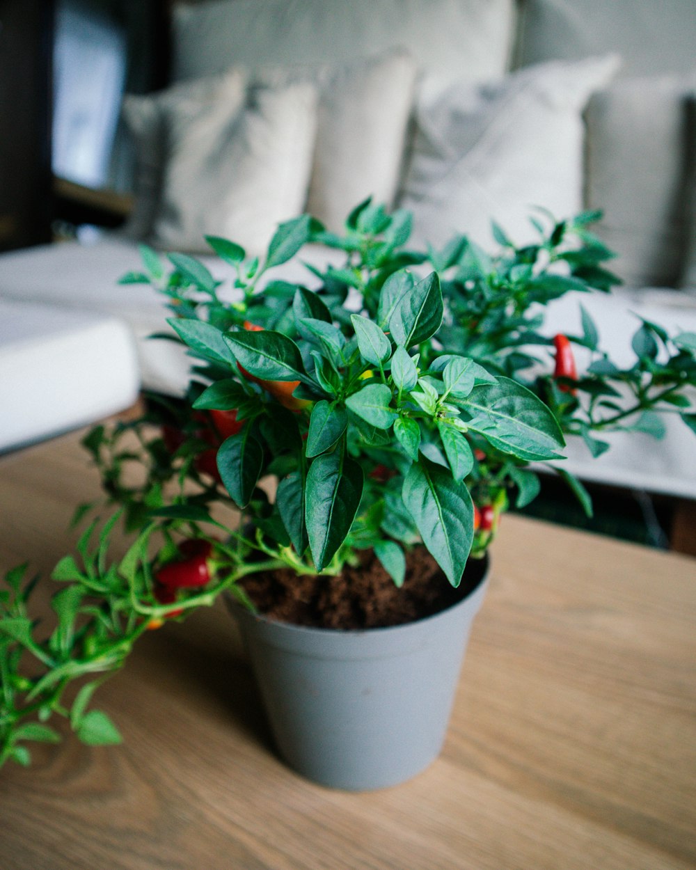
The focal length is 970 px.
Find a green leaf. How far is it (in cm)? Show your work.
Position in the image: (440, 515)
Edges: (421, 459), (460, 581)
Span in pixels = √((460 - 421)² + (581 - 459)²) = 128 px
True span ≈ 5.2 cm
Depth = focal length · true span / span in pixels = 970 · 5.2 / 128 = 39.4 cm
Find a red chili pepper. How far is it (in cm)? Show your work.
Position in the image: (275, 385)
Edges: (243, 324), (295, 410)
Span in pixels = √((295 - 243)² + (410 - 324)²) = 100 px
True span ≈ 4.6 cm
Depth = focal length · true span / span in pixels = 970 · 4.6 / 100 = 44.6 cm
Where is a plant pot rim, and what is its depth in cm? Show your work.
Position in the image: (371, 630)
Edges: (237, 618), (483, 597)
Span in pixels = √((483 - 237)² + (618 - 597)²) = 247 px
True span ≈ 12.8 cm
Depth = focal length · true span / span in pixels = 970 · 12.8 / 247 = 50.3 cm
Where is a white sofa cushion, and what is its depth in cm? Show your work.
Position in the image: (501, 152)
Edges: (414, 221), (618, 61)
Span in pixels = √((618 - 414)² + (221 - 61)²) = 259 px
True span ≈ 42.5 cm
Depth = focal length · true span / span in pixels = 970 · 42.5 / 259 = 159.2 cm
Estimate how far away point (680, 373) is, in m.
0.50
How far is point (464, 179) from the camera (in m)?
1.61
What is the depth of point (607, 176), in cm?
156.7
